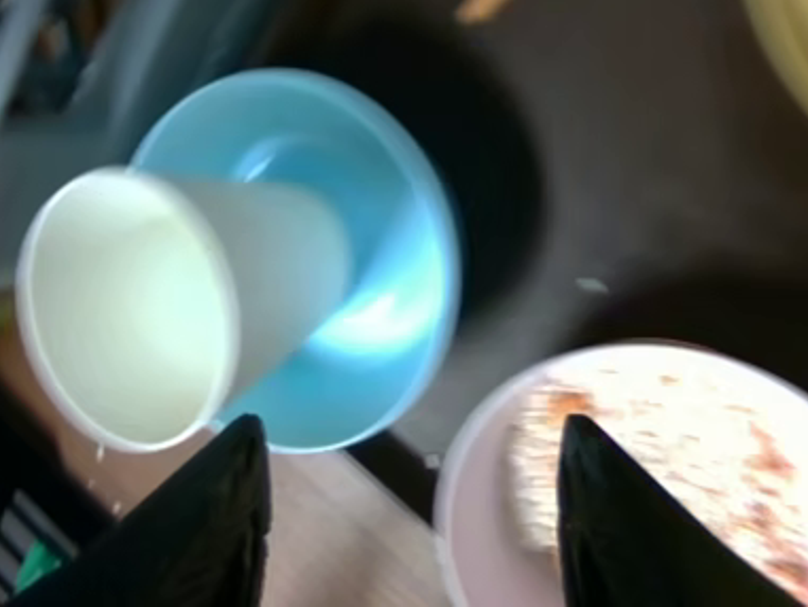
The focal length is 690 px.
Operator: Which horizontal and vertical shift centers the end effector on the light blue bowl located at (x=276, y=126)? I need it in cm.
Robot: 4.5 to the left; 0.3 up
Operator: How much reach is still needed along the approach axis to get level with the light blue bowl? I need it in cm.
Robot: 15.5
